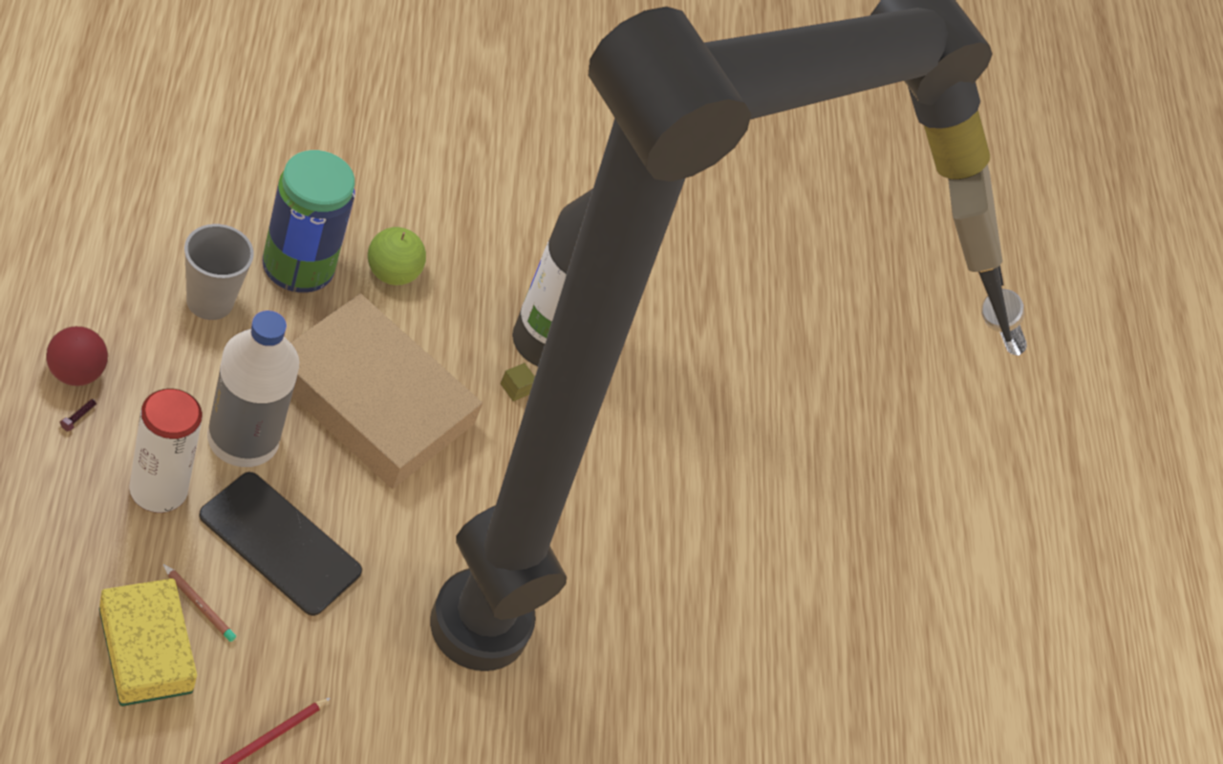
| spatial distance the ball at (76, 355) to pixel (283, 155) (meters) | 0.38 |
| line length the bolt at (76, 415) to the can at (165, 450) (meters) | 0.16 |
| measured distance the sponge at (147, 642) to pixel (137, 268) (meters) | 0.43 |
